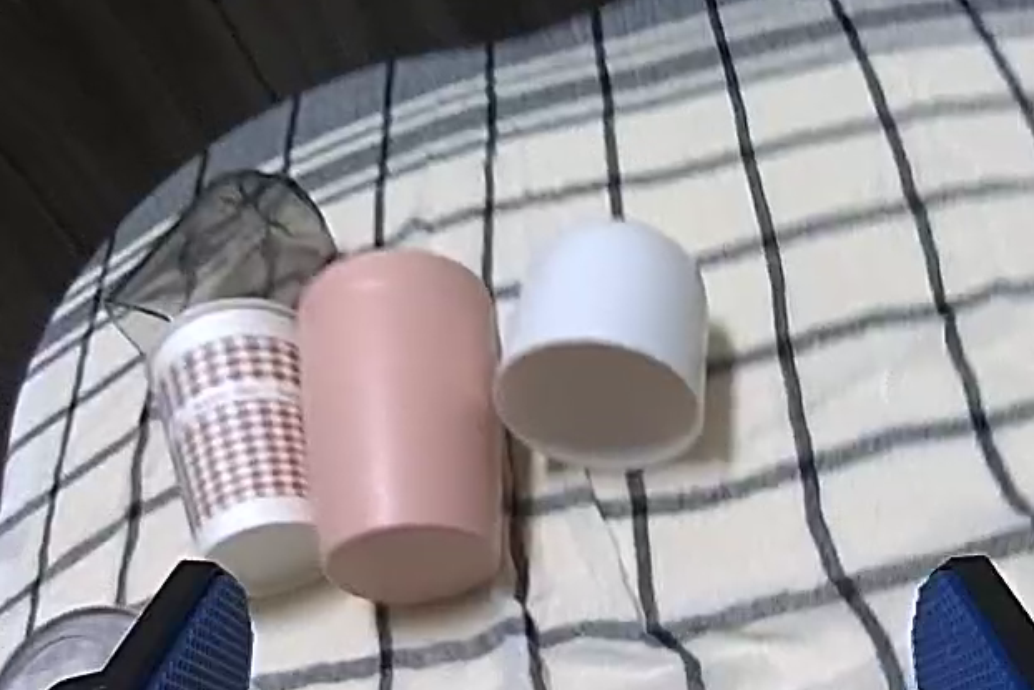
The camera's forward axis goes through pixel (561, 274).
Camera-frame coordinates of the pink cup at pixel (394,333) (x right, y down, z forward), in millimetres?
Answer:
(-62, 10, 341)
